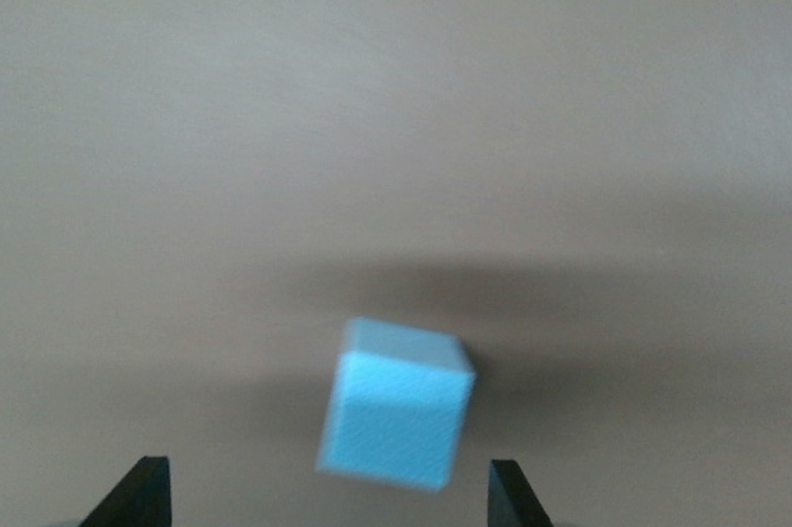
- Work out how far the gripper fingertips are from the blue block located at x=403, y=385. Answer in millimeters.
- 71 millimeters
